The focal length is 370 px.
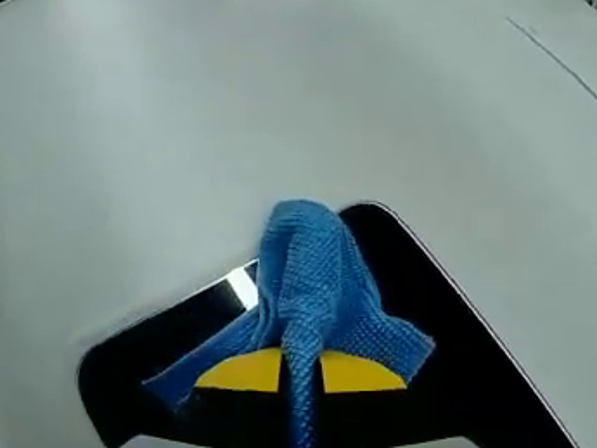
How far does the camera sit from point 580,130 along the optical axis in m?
0.253

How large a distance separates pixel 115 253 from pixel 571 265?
0.249 m

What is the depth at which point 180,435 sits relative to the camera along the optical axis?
6.4cm

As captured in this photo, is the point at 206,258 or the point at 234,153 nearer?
the point at 206,258

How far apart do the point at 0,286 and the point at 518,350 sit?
246 millimetres

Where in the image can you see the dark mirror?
(485, 391)

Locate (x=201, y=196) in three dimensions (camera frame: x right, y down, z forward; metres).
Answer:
(-0.045, -0.013, 0.166)

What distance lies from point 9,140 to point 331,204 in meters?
0.191

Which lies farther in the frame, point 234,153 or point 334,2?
point 334,2

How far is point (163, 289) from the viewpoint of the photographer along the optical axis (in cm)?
14.2

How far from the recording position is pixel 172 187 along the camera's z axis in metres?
0.165

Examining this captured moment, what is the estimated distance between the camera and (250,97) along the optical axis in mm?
202

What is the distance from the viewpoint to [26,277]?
13.2cm

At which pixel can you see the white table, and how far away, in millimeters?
[225, 63], 215 millimeters

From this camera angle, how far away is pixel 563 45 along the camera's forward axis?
352 mm

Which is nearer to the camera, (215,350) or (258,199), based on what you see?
(215,350)

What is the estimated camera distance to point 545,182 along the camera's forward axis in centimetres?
20.8

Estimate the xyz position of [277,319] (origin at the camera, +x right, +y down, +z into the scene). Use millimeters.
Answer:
(-6, 31, 115)

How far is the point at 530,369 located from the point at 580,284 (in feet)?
0.236
